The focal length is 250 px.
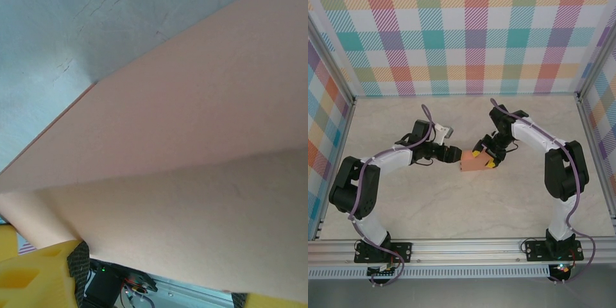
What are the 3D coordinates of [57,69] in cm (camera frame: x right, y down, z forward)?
(-7.1, -6.2, 18.5)

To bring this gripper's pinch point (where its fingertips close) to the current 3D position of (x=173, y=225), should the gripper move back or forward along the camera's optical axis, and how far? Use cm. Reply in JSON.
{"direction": "back", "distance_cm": 3.5}

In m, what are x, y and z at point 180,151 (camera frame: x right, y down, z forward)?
(0.005, 0.000, 0.050)

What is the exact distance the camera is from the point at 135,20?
133 mm

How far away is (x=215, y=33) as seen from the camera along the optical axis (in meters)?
0.091

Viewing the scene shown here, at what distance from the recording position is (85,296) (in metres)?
0.468

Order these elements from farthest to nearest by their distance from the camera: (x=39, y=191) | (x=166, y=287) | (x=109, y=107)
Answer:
(x=166, y=287), (x=109, y=107), (x=39, y=191)

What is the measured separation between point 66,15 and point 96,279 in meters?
0.478

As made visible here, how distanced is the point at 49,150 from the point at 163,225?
0.066 metres

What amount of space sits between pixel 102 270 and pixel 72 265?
476mm

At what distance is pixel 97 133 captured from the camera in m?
0.086

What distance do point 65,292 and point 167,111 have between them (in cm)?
5.8

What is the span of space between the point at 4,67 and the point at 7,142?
0.438 feet

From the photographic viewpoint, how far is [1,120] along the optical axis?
280 mm

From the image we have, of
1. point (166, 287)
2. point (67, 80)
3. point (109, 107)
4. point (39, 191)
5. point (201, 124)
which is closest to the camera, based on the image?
point (201, 124)

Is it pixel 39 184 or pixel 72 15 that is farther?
pixel 72 15

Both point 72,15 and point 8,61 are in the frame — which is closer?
point 72,15

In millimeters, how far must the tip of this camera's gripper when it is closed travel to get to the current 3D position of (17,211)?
60

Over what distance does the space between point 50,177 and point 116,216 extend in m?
0.029

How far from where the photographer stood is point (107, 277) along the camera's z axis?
19.31 inches

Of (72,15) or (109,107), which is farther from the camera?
(72,15)

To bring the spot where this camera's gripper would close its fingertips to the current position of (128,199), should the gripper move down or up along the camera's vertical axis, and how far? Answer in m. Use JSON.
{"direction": "up", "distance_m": 0.025}

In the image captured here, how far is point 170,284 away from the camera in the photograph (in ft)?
1.414

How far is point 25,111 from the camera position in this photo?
0.246m

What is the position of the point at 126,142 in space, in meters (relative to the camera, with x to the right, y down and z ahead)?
(-0.007, -0.003, 0.067)

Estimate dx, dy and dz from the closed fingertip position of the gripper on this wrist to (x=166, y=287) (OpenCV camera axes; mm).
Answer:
(21, 201, 352)

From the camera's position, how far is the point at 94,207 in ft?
0.230
